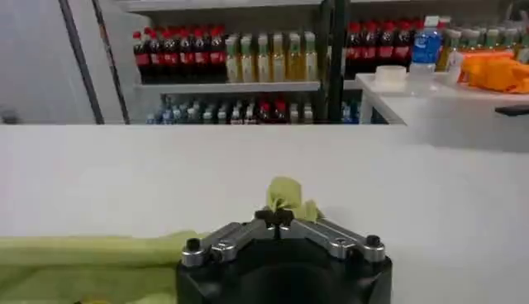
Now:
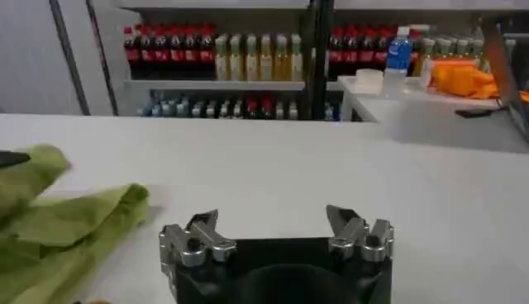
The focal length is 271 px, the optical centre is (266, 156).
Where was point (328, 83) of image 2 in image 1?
[345, 81]
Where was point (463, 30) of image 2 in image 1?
[492, 19]
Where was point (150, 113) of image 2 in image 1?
[160, 118]
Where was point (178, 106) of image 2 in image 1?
[188, 111]
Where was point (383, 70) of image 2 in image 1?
[407, 66]
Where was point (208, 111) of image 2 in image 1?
[220, 114]
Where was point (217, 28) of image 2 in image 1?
[227, 29]
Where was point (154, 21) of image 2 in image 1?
[163, 24]
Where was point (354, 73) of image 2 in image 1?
[374, 70]
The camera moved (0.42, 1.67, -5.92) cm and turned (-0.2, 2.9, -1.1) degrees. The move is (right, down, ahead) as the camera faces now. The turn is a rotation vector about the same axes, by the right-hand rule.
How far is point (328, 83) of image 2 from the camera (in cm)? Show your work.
Same point in image 1: (345, 81)
Lens distortion: small
Without the rotation = (345, 81) rotated by (0.2, -2.9, 1.1) degrees = (332, 82)
Shift in x = 332 - 328 = 4 px, too small to triangulate
Estimated depth ≈ 123.1 cm
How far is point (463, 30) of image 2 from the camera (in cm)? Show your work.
Same point in image 1: (492, 19)
Lens distortion: small
Without the rotation = (492, 19) rotated by (0.2, -2.9, 1.1) degrees = (472, 27)
Shift in x = 472 - 463 = 9 px, too small to triangulate
Estimated depth ≈ 148.7 cm
